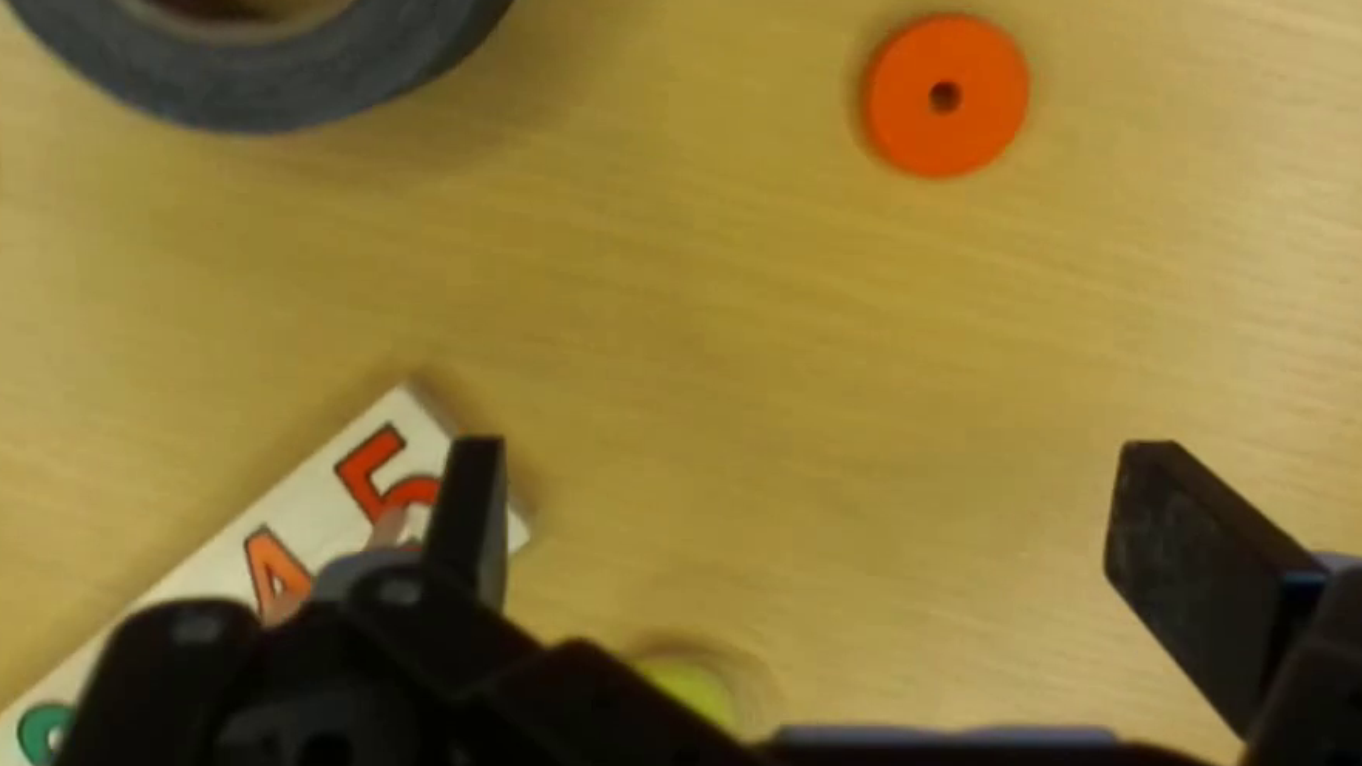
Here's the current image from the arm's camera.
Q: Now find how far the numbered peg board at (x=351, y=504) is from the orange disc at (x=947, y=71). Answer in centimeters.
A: 18.7 cm
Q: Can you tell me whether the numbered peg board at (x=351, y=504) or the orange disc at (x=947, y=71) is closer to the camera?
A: the orange disc
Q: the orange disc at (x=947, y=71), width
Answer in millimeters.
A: 37 mm
